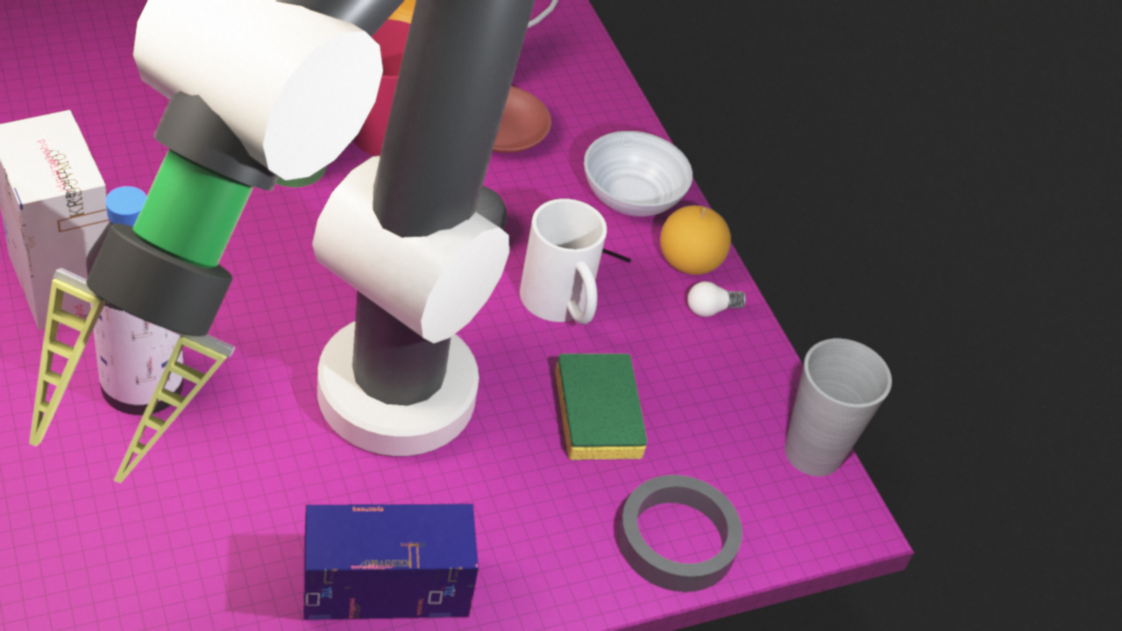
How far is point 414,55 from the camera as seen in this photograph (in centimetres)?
109.7

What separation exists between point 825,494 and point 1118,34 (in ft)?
7.986

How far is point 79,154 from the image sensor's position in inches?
50.70

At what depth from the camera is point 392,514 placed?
1193 mm

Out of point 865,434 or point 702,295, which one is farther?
point 865,434

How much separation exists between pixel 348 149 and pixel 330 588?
0.540 metres

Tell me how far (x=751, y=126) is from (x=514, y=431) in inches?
71.02

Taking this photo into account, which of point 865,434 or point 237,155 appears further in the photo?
point 865,434

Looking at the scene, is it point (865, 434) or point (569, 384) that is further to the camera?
point (865, 434)

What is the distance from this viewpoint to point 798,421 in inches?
52.55

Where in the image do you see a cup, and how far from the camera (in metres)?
(827, 418), 1.299 metres

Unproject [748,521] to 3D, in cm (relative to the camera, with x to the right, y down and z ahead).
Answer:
(15.8, 17.5, 132.4)

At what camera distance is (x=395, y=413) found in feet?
4.279

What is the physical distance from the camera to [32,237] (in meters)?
1.274

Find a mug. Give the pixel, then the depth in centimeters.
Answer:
[559, 270], 139.7 centimeters

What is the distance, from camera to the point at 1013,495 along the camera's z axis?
8.259 feet

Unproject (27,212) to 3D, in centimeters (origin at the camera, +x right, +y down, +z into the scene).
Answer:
(-42.7, -8.2, 125.2)

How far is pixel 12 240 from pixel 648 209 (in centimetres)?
58.3

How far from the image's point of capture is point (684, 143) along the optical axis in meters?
2.984
